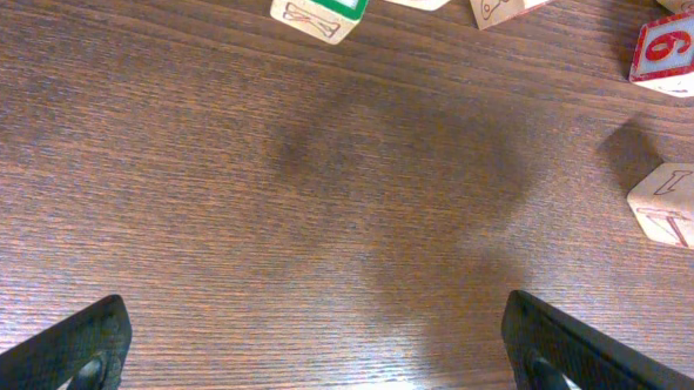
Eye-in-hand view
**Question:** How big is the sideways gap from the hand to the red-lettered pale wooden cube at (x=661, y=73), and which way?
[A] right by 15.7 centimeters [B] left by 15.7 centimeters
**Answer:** A

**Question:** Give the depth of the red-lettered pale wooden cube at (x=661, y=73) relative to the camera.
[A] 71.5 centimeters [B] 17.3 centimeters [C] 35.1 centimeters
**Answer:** B

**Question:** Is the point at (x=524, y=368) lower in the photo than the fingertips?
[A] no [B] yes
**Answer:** B

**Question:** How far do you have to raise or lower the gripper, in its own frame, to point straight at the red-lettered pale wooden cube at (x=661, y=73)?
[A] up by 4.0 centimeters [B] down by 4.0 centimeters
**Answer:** A

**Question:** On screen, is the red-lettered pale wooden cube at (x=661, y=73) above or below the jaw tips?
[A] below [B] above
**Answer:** B

